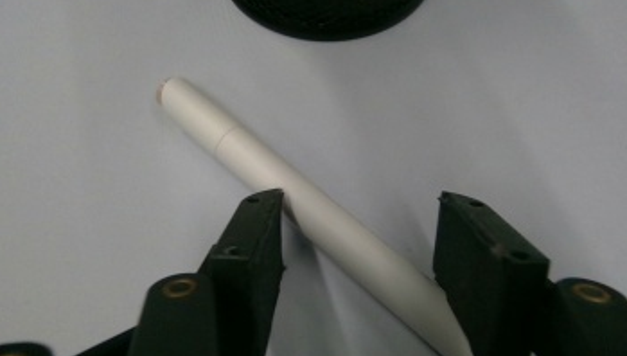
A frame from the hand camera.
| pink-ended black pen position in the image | Pink-ended black pen not found. |
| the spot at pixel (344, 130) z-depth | 12.4 centimetres. |
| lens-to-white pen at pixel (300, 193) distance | 10.5 centimetres. |
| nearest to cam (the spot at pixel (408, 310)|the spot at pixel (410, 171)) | The spot at pixel (408, 310). |
